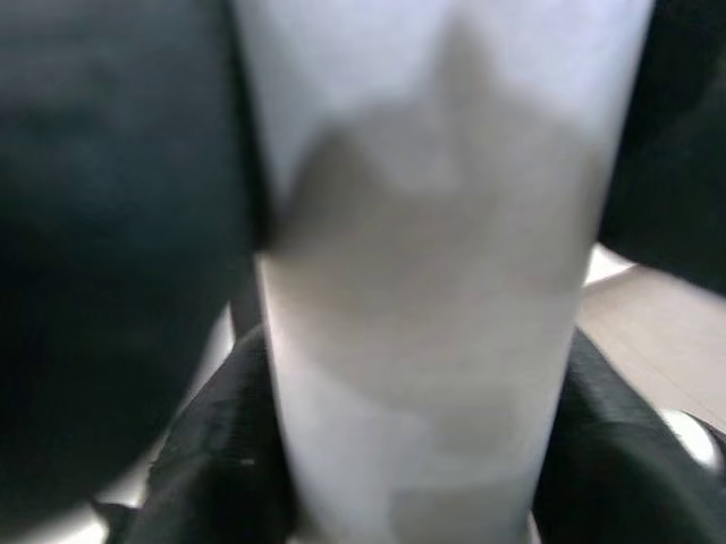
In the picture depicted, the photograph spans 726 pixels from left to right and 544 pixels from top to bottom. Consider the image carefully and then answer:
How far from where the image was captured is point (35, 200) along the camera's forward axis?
0.046 metres

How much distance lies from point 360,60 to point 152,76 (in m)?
0.022

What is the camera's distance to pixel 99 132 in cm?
4.8

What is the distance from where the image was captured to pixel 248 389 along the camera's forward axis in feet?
0.214

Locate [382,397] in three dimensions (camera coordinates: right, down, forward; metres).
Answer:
(0.002, 0.015, 0.053)

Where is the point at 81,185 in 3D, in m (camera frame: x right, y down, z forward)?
(-0.030, -0.009, 0.048)

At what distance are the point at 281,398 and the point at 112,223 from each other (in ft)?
0.097

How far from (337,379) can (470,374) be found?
0.050 feet

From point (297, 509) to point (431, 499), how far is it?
0.066 ft

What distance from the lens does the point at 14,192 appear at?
45mm

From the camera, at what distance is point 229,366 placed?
0.228ft

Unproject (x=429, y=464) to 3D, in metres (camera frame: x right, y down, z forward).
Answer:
(0.008, 0.024, 0.056)

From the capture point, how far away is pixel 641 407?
2.32 inches

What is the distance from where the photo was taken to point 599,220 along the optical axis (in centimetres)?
5.7

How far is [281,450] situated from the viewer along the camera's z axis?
0.062m

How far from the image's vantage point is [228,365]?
7.0cm

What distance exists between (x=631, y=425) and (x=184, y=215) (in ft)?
0.196

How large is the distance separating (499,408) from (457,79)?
0.037 meters
